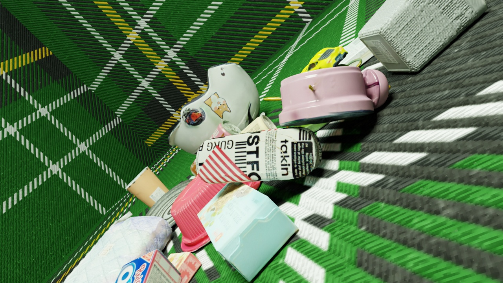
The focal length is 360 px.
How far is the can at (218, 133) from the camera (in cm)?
84.4
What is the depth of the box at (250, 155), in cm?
47.5
